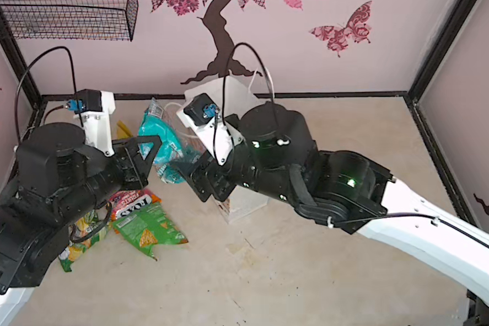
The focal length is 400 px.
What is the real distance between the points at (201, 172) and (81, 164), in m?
0.153
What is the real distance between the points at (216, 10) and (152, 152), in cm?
58.5
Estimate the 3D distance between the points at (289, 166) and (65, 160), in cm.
24.4
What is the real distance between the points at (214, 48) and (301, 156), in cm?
78.4
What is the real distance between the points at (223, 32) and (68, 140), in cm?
76.6
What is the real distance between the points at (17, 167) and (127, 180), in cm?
15.5
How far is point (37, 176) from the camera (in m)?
0.416
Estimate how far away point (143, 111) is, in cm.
63.5
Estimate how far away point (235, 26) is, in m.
1.113
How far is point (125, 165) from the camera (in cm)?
53.7
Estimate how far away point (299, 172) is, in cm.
43.7
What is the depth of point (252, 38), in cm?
114.8
